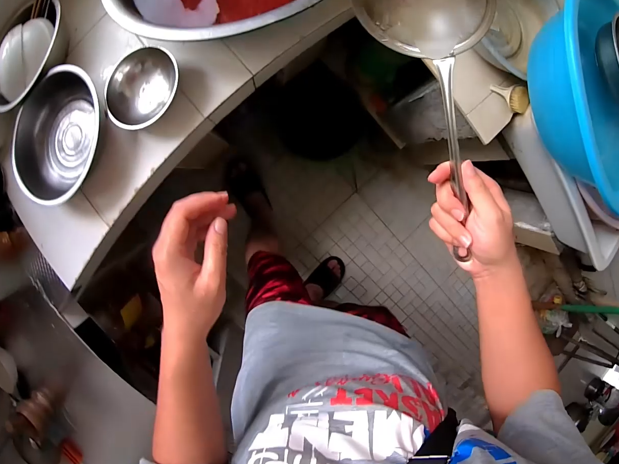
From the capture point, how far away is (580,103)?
25.2cm

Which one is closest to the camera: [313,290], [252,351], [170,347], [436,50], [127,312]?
[436,50]

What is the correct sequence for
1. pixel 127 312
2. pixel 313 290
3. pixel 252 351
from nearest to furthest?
pixel 252 351 < pixel 127 312 < pixel 313 290

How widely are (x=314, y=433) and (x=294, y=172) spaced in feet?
3.197

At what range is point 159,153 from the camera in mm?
449

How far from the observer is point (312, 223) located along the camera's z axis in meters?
1.214

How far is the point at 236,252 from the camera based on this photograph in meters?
1.228

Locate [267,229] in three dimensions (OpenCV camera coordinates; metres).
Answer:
(-0.157, -0.010, 1.184)

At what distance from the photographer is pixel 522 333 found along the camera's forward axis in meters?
0.280

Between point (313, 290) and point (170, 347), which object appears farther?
point (313, 290)

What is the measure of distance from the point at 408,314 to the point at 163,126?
1250 mm

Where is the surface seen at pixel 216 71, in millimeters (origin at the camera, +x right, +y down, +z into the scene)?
(-156, -248, 436)

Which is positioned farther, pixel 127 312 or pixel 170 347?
pixel 127 312

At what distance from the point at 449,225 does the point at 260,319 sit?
0.394 meters

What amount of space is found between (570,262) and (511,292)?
1.275 m

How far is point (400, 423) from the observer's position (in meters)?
0.276

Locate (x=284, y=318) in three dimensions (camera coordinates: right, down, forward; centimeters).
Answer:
(-4.8, 15.2, 54.1)

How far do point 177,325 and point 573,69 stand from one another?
520 mm

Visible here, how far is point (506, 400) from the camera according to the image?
29.5cm

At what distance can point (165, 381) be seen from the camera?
28.2 cm

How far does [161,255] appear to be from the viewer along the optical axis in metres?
0.259

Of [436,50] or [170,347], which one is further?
[170,347]

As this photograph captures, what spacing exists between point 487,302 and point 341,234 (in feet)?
3.101
